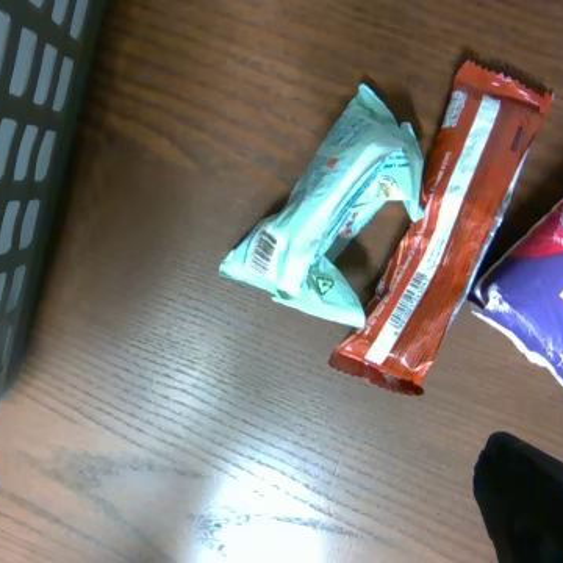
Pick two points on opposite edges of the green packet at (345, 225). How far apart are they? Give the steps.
Physical span ≈ 10.7 cm
Edges: (284, 304), (415, 136)
Span in pixels = √((415 − 284)² + (304 − 136)²) = 213 px
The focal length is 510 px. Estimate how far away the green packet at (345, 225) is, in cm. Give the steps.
Distance from the camera = focal length × physical span ÷ span in pixels = 510 × 10.7 ÷ 213 = 25.6 cm
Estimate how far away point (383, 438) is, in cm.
30.3
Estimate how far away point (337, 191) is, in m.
0.241
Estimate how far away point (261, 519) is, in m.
0.323
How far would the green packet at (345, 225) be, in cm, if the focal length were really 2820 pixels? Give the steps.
Distance from the camera = focal length × physical span ÷ span in pixels = 2820 × 10.7 ÷ 213 = 141.7 cm
